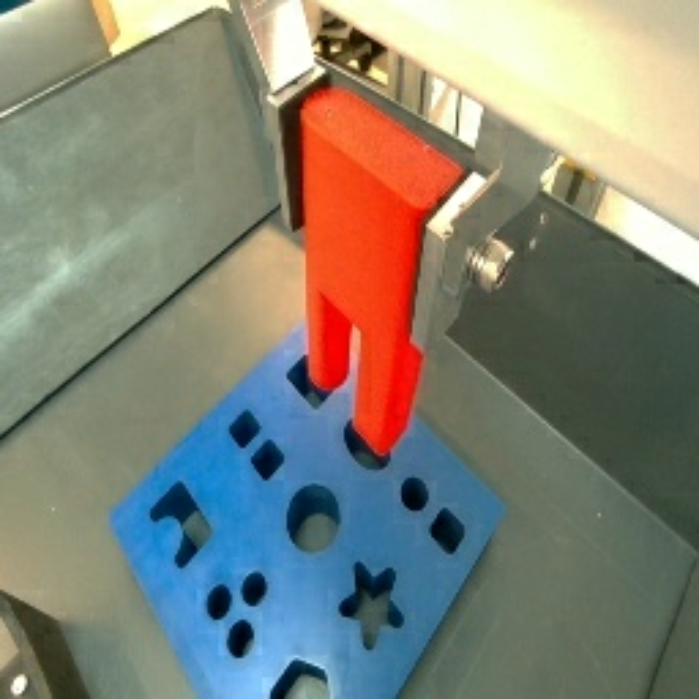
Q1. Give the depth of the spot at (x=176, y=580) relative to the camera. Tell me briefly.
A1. Somewhere near 318 millimetres.

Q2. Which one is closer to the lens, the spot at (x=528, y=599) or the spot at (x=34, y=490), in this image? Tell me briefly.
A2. Should be the spot at (x=528, y=599).

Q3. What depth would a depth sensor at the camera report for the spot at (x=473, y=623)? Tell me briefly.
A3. Depth: 343 millimetres.

